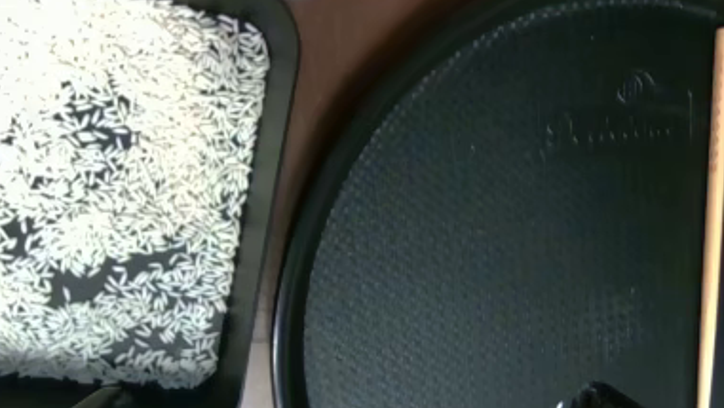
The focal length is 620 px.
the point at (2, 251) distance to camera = 25.3 cm.
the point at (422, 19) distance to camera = 28.2 cm.
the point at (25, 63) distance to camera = 24.5 cm.
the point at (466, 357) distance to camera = 30.5 cm.
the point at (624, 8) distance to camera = 29.6 cm.
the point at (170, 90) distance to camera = 25.8 cm.
